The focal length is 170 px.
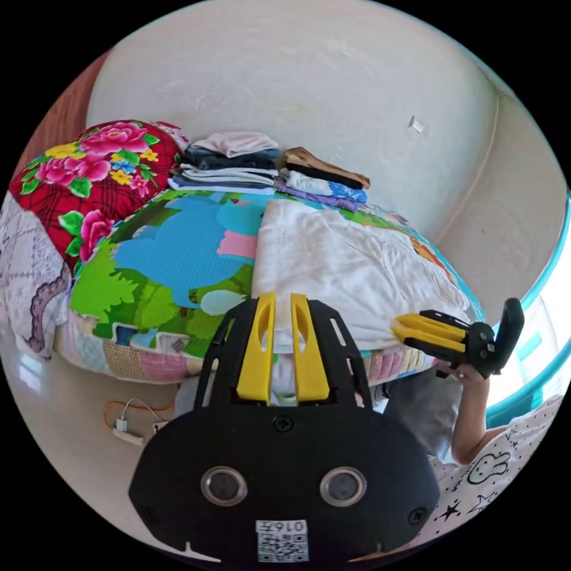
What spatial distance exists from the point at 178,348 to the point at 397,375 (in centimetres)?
47.0

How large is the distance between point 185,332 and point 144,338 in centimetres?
6.8

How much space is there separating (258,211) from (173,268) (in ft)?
1.180

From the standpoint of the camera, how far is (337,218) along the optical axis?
512 mm

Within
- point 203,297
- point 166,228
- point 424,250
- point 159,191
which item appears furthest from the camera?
point 424,250

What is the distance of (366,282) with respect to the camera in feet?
1.179

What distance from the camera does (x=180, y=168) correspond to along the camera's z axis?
1.728ft

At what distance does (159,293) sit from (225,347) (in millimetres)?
256

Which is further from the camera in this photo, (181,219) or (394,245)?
(394,245)

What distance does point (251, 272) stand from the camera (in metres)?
0.331

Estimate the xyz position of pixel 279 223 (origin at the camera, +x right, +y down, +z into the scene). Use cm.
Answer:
(-2.1, -18.4, 43.4)

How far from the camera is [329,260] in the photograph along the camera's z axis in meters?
0.369

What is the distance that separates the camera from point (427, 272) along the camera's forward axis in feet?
1.453

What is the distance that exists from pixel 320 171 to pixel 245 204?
0.422 m

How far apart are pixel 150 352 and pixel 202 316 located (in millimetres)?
102

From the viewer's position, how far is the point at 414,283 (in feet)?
1.325

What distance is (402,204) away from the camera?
1190 mm

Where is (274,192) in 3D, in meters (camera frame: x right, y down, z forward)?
(-0.063, -0.471, 0.719)

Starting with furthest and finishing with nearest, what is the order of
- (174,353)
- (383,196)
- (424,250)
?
(383,196) > (424,250) > (174,353)

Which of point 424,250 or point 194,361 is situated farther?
point 424,250

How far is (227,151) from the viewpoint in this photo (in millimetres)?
486

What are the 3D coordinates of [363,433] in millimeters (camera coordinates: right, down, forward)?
(25, 47, 40)

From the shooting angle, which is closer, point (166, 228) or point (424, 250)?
point (166, 228)
